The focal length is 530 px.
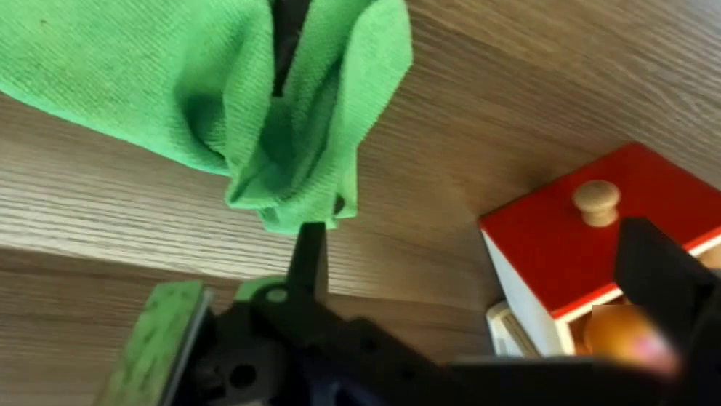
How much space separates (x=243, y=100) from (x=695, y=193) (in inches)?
9.93

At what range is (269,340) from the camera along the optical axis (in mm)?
105

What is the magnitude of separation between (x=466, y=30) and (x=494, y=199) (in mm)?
115

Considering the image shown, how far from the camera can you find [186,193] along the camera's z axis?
0.920 feet

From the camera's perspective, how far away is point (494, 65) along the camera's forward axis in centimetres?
27.8

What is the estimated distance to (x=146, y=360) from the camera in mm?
93

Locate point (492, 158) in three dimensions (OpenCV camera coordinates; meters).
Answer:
(0.079, -0.027, 0.314)

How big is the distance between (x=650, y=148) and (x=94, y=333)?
1.173ft

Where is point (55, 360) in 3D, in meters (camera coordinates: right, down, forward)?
(-0.179, 0.092, 0.326)

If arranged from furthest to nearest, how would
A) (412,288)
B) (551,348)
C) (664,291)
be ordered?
(412,288), (551,348), (664,291)

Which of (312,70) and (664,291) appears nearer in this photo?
(664,291)

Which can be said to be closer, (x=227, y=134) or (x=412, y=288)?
(x=227, y=134)

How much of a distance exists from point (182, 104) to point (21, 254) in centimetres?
13.4

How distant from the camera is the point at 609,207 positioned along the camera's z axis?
294mm

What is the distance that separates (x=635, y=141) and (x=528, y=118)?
8.5 centimetres

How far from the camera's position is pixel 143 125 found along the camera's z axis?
8.37 inches

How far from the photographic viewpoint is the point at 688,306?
0.387ft

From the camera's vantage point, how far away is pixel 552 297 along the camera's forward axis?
28.3 centimetres

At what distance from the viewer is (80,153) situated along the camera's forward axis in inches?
10.05

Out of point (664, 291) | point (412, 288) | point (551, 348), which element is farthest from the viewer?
point (412, 288)

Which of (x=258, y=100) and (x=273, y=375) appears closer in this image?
(x=273, y=375)

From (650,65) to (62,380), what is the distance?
0.398 m

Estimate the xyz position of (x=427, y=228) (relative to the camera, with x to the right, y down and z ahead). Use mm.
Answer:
(42, 16, 336)
